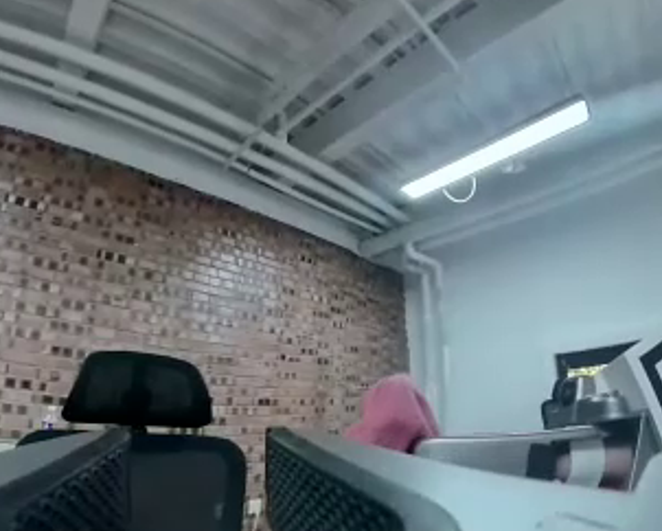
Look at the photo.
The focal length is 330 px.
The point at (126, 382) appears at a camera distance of 0.58 meters.
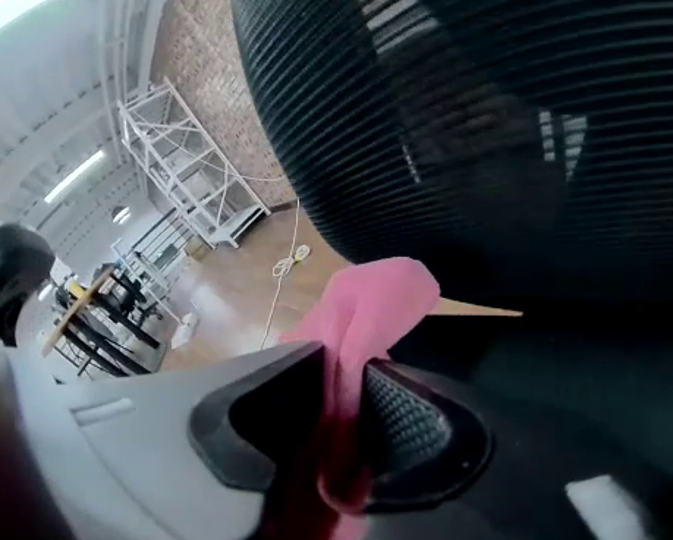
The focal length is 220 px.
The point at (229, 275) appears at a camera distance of 1.85 meters.
